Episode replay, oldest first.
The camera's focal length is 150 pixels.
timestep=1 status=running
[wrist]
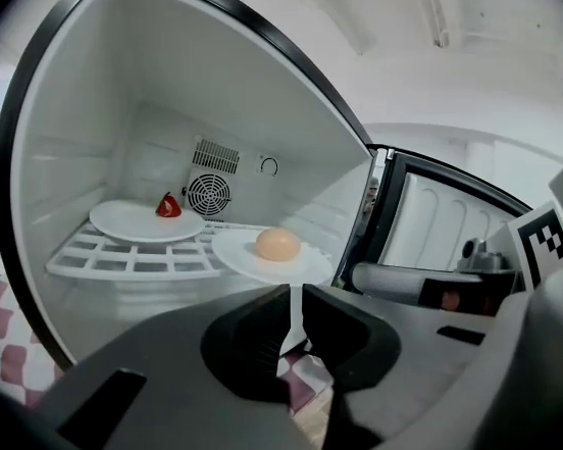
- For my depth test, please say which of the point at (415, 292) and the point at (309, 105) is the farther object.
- The point at (309, 105)
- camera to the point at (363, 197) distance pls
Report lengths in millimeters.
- 241 mm
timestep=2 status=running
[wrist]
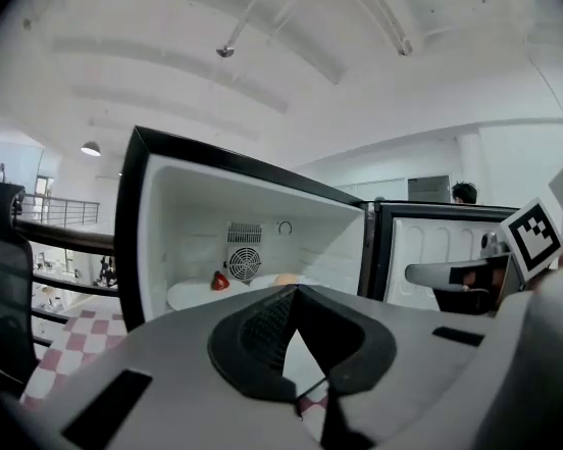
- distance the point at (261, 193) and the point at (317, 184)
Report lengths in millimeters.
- 83 mm
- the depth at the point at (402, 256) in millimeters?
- 261 mm
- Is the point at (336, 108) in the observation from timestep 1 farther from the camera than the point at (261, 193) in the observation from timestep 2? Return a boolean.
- False
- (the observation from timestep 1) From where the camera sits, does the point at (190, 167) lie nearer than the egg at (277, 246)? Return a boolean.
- False
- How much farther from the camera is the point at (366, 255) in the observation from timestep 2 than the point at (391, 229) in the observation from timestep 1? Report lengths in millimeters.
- 104 mm
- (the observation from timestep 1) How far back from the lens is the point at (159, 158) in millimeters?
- 208 mm
